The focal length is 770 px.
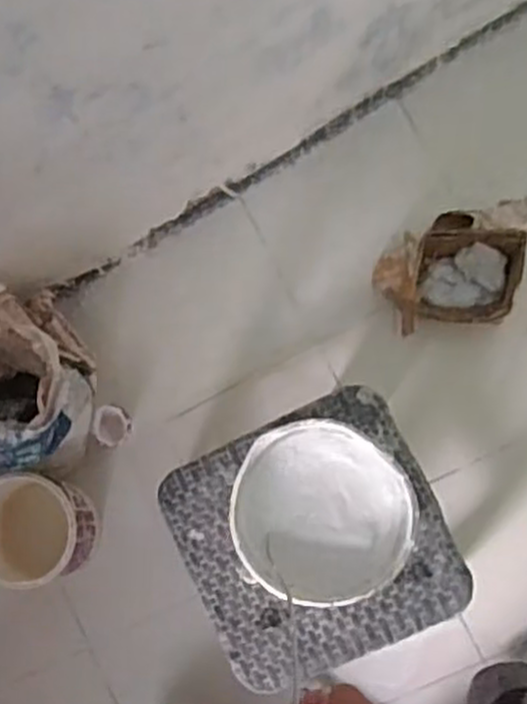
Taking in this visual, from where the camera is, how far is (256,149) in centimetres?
135.7

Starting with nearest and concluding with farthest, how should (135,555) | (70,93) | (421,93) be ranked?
(70,93) < (135,555) < (421,93)

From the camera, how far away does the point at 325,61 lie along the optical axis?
4.125ft

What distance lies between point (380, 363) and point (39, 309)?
591mm

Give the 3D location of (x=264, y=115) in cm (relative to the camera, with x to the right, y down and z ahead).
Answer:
(-1.0, -34.1, 128.3)

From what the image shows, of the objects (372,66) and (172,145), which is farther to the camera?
(372,66)

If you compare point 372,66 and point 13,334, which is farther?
point 372,66

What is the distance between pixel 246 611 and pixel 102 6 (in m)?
0.667

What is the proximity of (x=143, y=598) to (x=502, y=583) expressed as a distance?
0.612 m

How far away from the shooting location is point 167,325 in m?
1.440

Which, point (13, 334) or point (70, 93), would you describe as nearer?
point (70, 93)

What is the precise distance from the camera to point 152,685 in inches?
51.78

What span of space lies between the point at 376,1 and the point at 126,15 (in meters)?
0.413

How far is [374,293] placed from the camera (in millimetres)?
1427

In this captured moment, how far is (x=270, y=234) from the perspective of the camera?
1447mm

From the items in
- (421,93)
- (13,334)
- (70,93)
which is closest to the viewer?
(70,93)

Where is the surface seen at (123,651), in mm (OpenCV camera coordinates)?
(-249, 540, 1307)

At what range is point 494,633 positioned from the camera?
4.200 ft

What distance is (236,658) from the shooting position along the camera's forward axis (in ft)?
2.786

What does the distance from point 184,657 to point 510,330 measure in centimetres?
79.2

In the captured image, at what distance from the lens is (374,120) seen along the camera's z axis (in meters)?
1.481

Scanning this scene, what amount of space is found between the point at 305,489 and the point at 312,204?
71.4 centimetres

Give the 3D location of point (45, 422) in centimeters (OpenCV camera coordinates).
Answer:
(-29.6, 9.5, 102.0)
